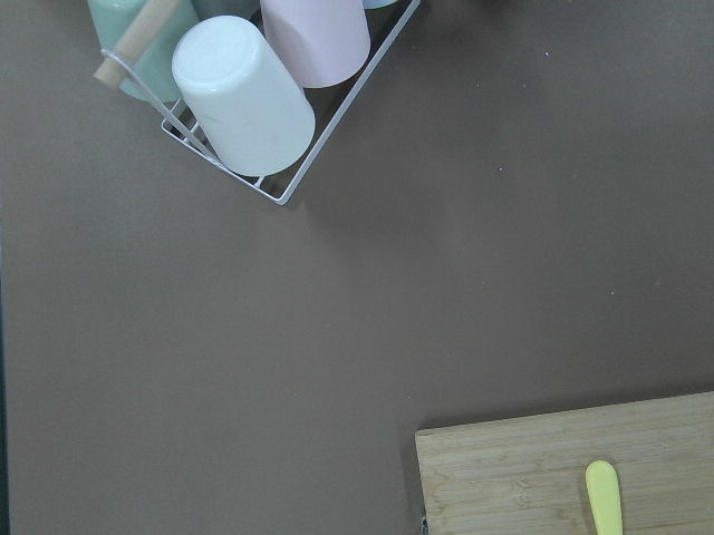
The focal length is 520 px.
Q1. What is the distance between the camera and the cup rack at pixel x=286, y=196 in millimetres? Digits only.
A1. 443

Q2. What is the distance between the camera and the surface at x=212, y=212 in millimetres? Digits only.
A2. 453

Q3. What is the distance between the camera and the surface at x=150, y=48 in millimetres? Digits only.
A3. 329

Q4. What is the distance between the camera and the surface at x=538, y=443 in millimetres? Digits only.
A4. 385

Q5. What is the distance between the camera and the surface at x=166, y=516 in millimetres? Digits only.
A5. 420

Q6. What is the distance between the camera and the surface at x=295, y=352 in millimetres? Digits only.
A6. 429

